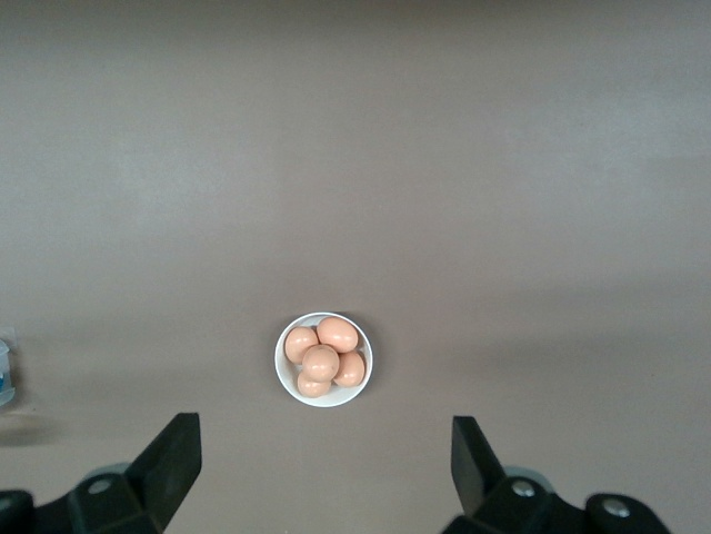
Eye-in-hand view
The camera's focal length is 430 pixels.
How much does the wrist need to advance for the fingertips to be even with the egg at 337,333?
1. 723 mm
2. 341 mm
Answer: 2.
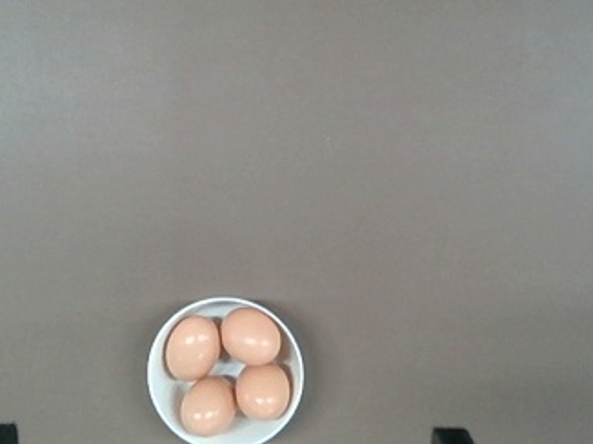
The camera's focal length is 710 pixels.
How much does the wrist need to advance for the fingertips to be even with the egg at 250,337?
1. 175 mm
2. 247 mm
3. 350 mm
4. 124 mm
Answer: 3.
